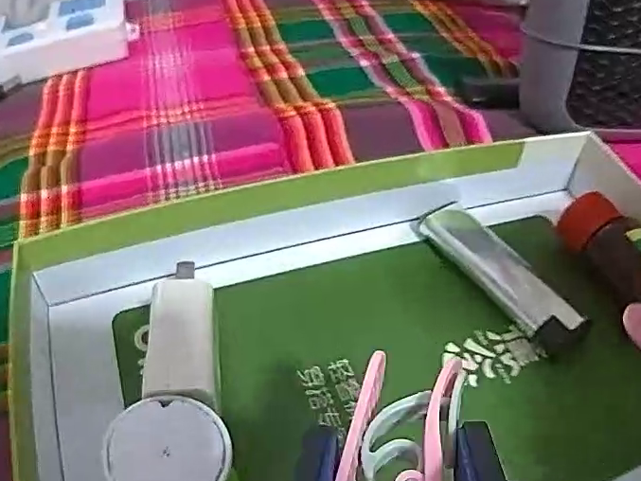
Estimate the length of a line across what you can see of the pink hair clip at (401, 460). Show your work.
True size ≈ 2.1 cm
Endpoints: (343, 449), (443, 469)
Size in the image = sqrt((443 - 343)^2 + (469 - 449)^2) = 102 px
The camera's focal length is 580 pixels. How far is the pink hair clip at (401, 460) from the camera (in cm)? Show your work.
Distance = focal length * true size / size in the image = 580 * 2.1 / 102 = 11.9 cm
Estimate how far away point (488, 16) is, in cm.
41.9
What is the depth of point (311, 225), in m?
0.220
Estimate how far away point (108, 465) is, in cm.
12.9
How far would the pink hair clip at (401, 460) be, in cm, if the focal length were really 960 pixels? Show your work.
Distance = focal length * true size / size in the image = 960 * 2.1 / 102 = 19.8 cm
